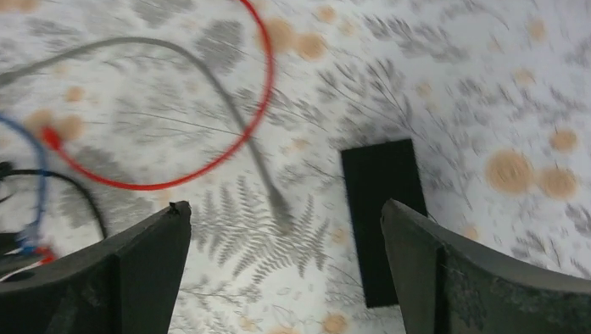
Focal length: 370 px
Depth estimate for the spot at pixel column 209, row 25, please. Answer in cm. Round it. Approx. 40 centimetres.
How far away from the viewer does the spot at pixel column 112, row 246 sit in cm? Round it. Approx. 10 centimetres.
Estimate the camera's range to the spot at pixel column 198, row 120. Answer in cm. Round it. Approx. 38 centimetres.
